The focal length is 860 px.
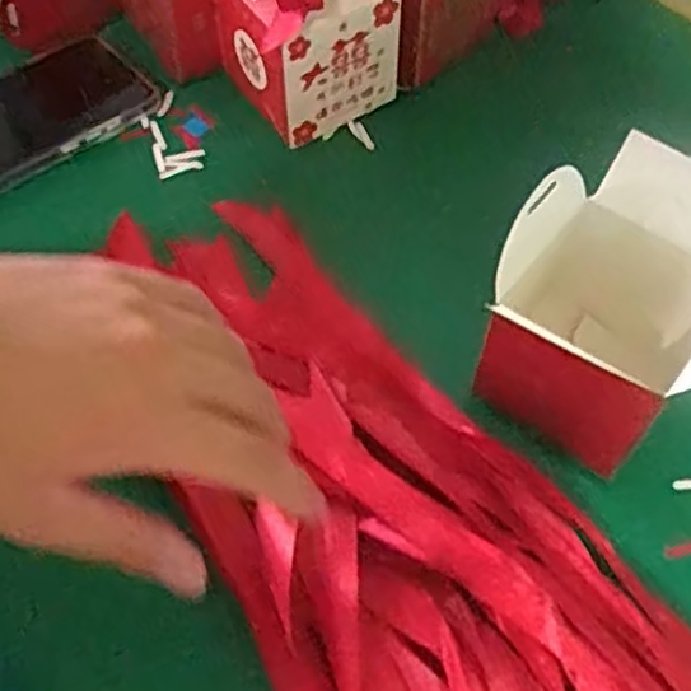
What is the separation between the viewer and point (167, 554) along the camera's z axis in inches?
11.82

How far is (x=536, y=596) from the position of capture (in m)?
0.355

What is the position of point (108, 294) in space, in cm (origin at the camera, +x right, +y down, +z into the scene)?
(-8.2, -1.8, 30.2)

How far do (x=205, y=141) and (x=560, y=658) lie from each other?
13.85 inches

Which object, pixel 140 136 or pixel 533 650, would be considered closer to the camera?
pixel 533 650

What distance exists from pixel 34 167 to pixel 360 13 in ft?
0.698

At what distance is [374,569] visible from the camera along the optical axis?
0.360 meters

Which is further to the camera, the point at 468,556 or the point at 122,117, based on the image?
the point at 122,117

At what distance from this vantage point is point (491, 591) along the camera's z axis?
1.163ft

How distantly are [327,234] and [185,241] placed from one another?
0.127 meters

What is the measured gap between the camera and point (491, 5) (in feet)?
1.927

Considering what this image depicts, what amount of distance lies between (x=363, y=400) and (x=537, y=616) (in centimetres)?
12.7

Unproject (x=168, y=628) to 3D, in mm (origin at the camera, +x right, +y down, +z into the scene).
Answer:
(-85, 134, 438)

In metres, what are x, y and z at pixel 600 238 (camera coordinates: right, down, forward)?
(0.128, -0.054, 0.424)

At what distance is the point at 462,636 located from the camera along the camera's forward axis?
352 millimetres

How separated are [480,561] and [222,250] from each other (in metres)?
0.221

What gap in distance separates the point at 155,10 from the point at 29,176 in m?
0.138

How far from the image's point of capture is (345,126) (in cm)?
53.8

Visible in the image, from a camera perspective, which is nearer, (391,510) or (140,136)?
(391,510)

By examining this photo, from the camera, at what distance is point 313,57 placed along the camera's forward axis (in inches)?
18.72

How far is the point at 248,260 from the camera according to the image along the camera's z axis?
47.6 cm
